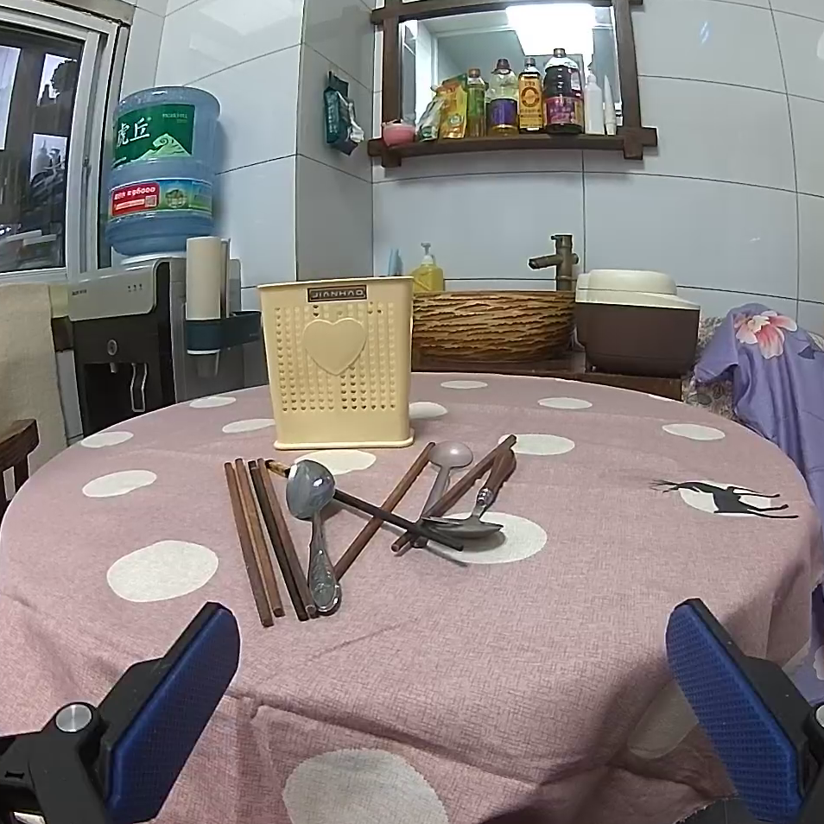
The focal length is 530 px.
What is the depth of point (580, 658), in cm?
19.6
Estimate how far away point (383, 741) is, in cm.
17.0
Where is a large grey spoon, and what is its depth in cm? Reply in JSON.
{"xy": [308, 483], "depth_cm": 34.0}
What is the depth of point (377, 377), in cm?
47.3
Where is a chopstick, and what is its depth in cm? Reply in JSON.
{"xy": [414, 471], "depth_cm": 41.2}
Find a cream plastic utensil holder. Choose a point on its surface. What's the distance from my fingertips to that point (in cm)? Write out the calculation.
Where the fingertips would meet: at (455, 600), depth ≈ 12.9 cm
Cream plastic utensil holder: at (337, 339), depth ≈ 45.8 cm
Forward = object depth - fingertip depth = 45.8 - 12.9 = 32.9 cm
Right of the fingertips ≈ -10.2 cm
Down from the fingertips ≈ -13.9 cm
Straight-line distance = √(forward² + right² + down²) = √(32.9² + (-10.2)² + (-13.9)²) = 37.1 cm
